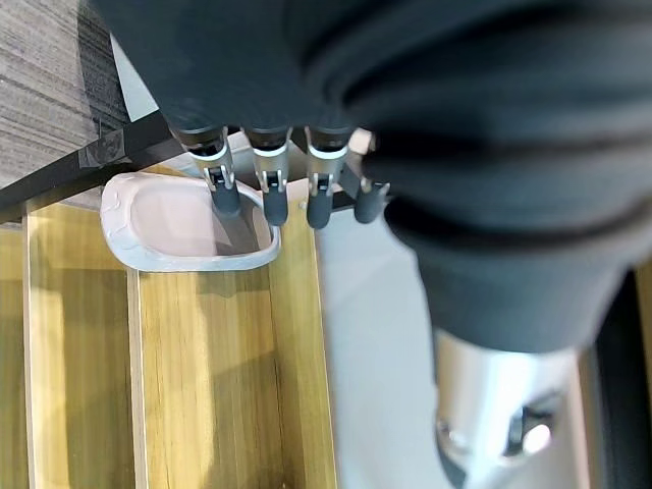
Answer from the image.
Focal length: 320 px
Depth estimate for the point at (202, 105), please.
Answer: 8 cm
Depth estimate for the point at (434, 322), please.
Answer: 7 cm
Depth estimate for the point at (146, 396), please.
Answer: 28 cm
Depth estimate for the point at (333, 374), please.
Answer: 45 cm
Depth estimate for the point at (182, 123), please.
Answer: 9 cm
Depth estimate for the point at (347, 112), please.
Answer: 7 cm
